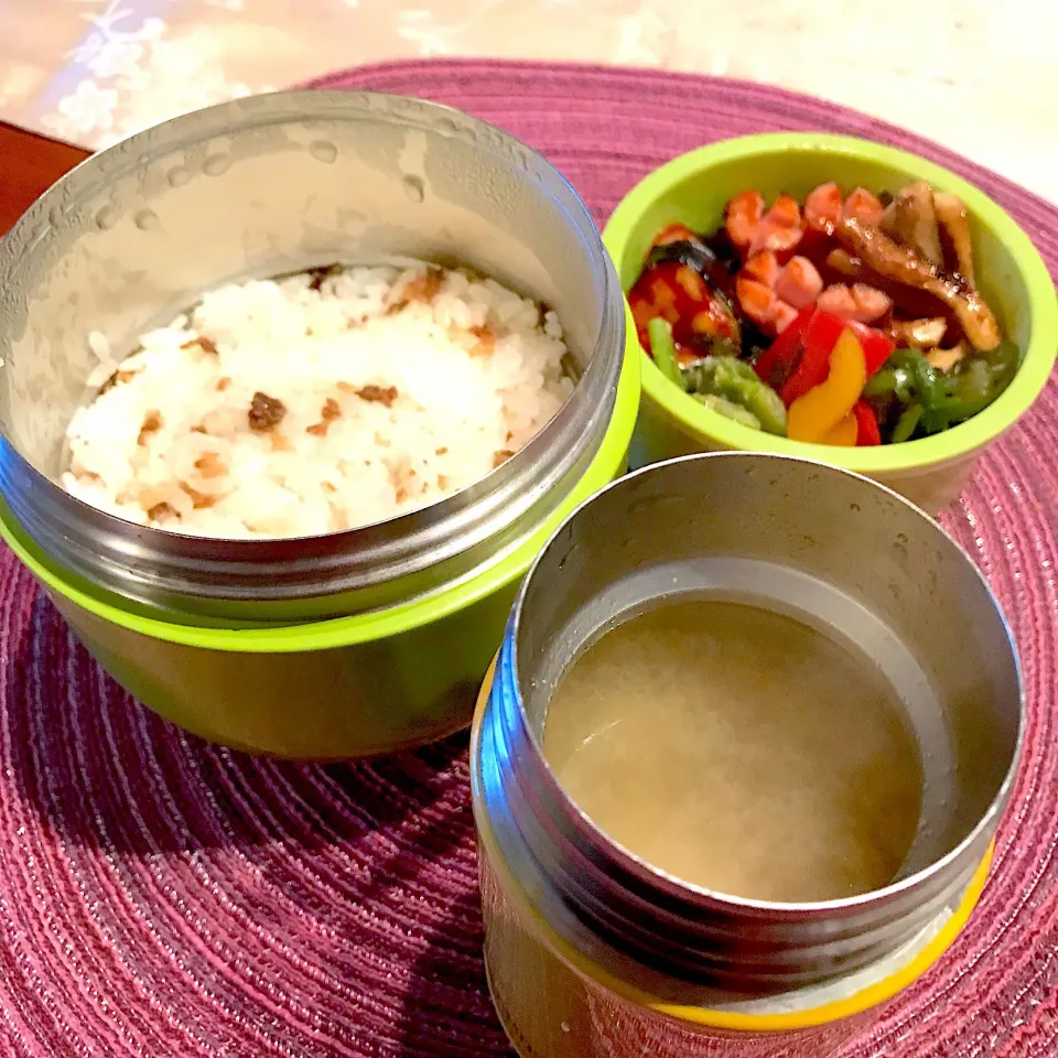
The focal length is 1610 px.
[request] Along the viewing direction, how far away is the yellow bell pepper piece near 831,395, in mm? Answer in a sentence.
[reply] The estimated depth of the yellow bell pepper piece near 831,395 from the camera is 355 mm.
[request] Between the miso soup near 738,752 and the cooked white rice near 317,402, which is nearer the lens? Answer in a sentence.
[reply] The cooked white rice near 317,402 and the miso soup near 738,752 differ in depth, and the closer of them is the miso soup.
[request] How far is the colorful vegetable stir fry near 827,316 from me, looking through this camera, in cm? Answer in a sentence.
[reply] From where the picture was taken, the colorful vegetable stir fry near 827,316 is about 36.0 cm away.
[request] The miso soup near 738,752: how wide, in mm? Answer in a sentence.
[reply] Width-wise, the miso soup near 738,752 comes in at 65 mm.
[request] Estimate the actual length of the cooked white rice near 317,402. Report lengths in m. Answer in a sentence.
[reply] The maximum extent of the cooked white rice near 317,402 is roughly 0.110 m.
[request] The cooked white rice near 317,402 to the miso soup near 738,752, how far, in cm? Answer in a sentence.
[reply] The distance from the cooked white rice near 317,402 to the miso soup near 738,752 is 12.8 cm.
